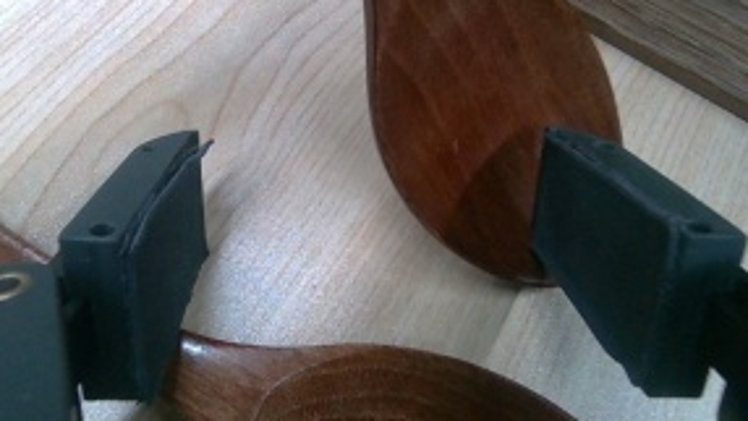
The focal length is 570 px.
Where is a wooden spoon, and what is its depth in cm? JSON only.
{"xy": [482, 56], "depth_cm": 8.6}
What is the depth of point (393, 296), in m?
0.104
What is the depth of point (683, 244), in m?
0.060
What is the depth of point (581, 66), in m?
0.089
